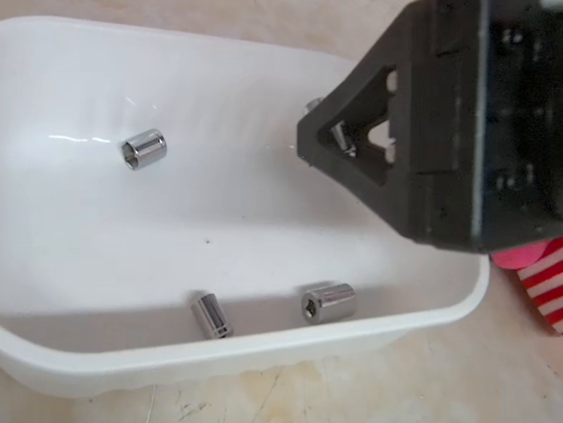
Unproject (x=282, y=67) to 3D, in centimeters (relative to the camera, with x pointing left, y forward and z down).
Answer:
(0.1, 29.3, -7.7)

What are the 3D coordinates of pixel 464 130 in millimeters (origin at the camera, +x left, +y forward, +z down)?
(-43, 126, -18)

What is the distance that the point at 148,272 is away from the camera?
0.243 metres

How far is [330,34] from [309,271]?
25.3 centimetres

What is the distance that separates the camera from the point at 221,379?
0.230 metres

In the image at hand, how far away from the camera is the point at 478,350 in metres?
0.313

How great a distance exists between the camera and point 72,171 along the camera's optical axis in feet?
0.842

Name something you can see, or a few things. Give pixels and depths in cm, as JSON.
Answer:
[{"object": "fatter socket", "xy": [328, 301], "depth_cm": 26.9}, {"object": "slim socket", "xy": [212, 315], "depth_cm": 23.7}, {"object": "lone socket", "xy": [143, 149], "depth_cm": 26.9}]

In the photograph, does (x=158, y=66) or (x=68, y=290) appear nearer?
(x=68, y=290)

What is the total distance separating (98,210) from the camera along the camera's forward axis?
250 mm

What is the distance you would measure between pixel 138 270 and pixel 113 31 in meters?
0.111

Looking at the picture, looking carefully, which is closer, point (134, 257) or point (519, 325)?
point (134, 257)

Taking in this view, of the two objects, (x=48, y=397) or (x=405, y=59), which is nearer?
(x=405, y=59)

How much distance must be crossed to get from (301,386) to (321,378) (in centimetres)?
1.4

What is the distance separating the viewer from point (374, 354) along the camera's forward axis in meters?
0.278

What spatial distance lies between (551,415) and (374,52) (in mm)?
251

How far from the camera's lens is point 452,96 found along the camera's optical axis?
129 millimetres

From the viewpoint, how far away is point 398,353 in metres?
0.285
